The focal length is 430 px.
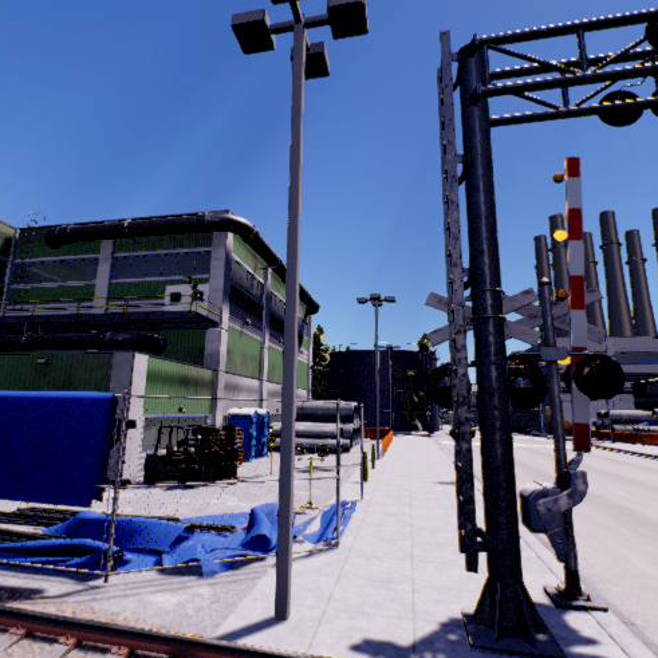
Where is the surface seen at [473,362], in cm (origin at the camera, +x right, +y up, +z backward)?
(212, -49, -649)

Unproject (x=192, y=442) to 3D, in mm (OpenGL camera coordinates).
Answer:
(-6392, -5258, -19653)

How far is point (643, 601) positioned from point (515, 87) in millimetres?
8819

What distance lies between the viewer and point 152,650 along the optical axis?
16.5ft

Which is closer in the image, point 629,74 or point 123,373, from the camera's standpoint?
point 629,74

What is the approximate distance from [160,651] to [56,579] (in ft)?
11.8

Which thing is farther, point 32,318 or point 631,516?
point 32,318

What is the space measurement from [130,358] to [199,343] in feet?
28.0

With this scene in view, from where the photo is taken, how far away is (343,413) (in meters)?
36.0

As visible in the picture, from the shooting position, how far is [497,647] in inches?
211

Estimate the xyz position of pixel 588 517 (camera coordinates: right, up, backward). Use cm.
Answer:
(798, -583, -1381)

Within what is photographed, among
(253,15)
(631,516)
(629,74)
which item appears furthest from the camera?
(631,516)

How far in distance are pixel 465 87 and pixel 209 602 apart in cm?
925

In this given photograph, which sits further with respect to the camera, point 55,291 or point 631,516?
point 55,291

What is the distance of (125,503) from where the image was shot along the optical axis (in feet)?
43.2

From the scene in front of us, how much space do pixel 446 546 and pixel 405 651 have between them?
181 inches

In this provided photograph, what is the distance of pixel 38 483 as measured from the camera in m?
7.53

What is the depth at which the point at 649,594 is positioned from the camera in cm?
804

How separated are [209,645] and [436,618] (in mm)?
3143

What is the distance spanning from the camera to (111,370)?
16.9 meters

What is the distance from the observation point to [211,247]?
26374 mm

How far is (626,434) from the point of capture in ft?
163

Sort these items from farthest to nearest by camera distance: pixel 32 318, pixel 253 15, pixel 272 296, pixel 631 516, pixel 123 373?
pixel 272 296 → pixel 32 318 → pixel 123 373 → pixel 631 516 → pixel 253 15
